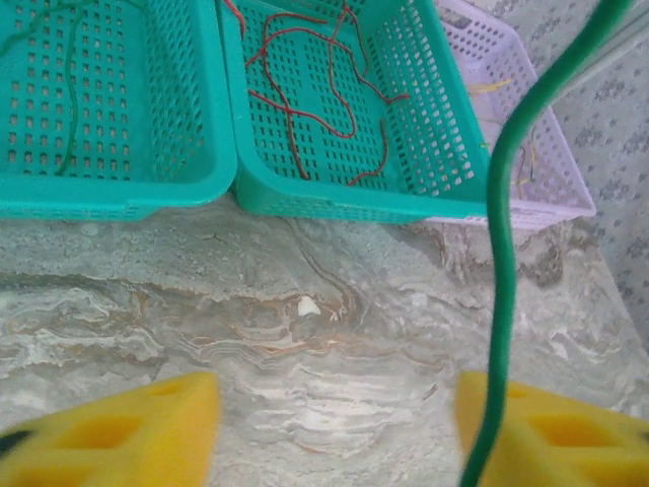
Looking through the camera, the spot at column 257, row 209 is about 0.335 m away.
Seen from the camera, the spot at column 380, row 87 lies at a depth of 0.501 m.
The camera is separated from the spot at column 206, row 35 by 0.268 m.
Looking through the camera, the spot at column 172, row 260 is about 0.307 m away.
